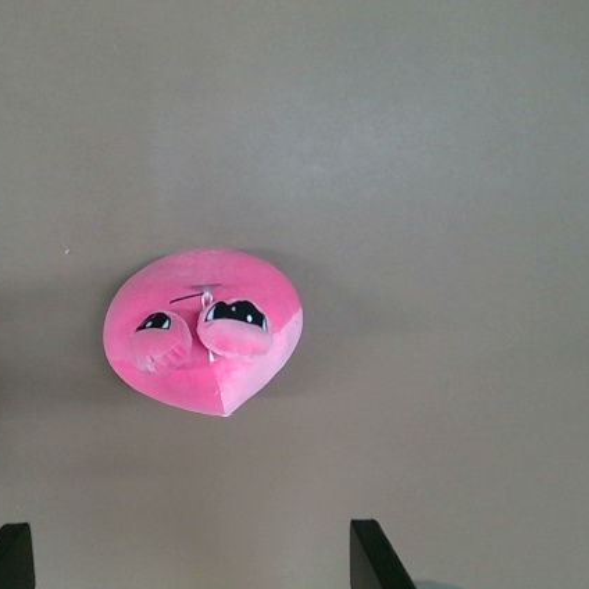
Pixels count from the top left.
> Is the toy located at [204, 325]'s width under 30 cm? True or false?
true
